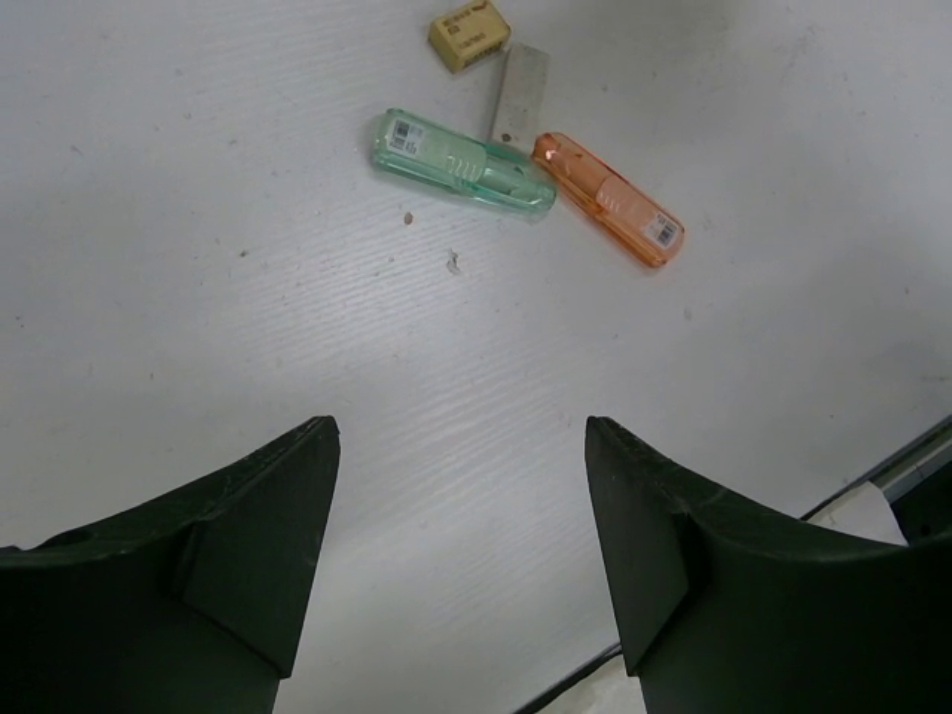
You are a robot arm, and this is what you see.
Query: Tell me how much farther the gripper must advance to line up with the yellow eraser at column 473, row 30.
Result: 0.208 m
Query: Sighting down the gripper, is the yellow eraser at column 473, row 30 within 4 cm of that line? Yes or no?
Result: Yes
